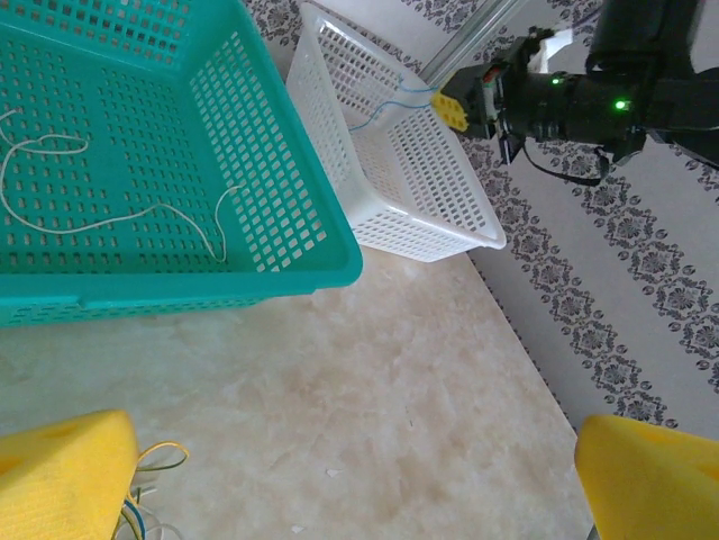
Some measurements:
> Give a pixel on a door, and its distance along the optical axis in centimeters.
not found
> How far is the perforated white plastic basket from me, looking through this camera, in centimeters?
65 centimetres
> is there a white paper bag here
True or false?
false
> Which object lies further away from the lens, the spot at pixel column 260, row 516 or the perforated teal plastic basket @ column 281, row 192?
the perforated teal plastic basket @ column 281, row 192
